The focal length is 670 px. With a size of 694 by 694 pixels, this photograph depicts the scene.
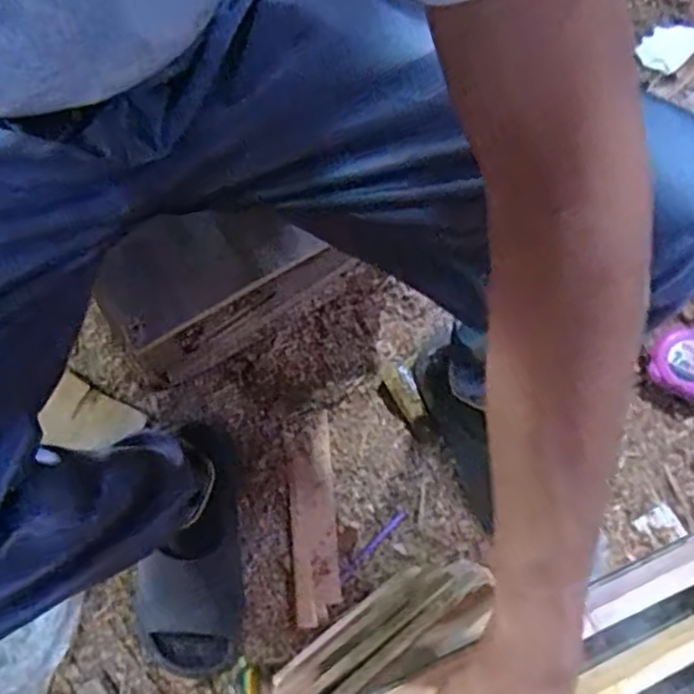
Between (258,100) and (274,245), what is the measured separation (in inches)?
7.11

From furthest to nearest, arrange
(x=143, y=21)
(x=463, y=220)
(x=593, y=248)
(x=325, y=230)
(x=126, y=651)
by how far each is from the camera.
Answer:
1. (x=126, y=651)
2. (x=325, y=230)
3. (x=463, y=220)
4. (x=143, y=21)
5. (x=593, y=248)

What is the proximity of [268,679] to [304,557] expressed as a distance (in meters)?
0.127

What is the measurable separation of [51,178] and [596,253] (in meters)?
0.313

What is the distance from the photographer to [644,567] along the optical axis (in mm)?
431

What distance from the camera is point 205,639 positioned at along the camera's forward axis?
0.667 meters

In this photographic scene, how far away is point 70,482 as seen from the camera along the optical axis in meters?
0.460

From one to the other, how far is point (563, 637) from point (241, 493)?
47.3cm

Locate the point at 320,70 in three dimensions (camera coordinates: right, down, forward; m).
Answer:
(-0.016, -0.171, 0.412)

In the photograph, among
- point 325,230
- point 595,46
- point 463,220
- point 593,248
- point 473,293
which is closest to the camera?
point 595,46

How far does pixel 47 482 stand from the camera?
0.429m

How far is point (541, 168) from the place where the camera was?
251 millimetres

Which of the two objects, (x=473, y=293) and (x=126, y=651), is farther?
(x=126, y=651)

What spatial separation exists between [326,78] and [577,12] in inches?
8.60

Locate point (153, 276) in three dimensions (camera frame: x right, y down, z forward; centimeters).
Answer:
(-16.4, -6.0, 56.8)

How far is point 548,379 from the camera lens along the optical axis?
282mm

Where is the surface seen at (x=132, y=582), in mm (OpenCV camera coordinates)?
(-228, 250, 708)

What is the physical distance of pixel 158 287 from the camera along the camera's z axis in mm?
570

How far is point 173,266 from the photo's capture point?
1.878ft

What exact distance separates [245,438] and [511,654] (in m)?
0.472

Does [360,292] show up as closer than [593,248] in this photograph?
No

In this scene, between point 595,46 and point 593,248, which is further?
point 593,248

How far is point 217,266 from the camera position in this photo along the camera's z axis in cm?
58.4
